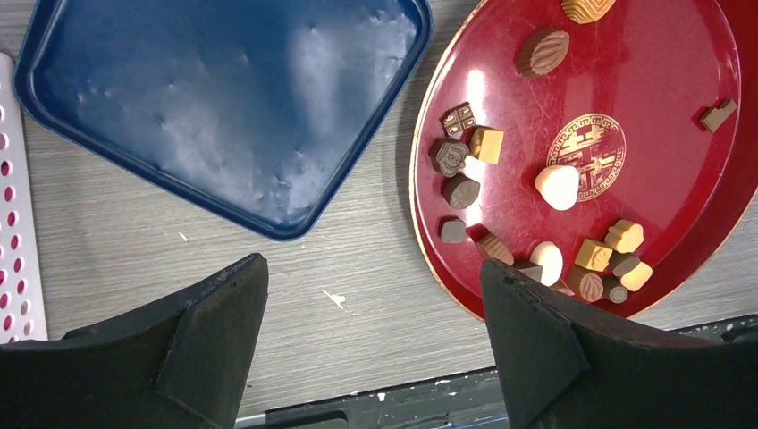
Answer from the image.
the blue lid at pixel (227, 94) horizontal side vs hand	Left.
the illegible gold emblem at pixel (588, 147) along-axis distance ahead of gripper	152 mm.
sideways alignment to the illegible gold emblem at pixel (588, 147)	167 mm to the right.
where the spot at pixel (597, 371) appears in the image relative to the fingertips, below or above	Below.
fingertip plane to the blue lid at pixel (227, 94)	131 mm.
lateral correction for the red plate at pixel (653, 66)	Right.
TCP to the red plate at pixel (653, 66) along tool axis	190 mm.
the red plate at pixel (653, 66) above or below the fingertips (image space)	Above.
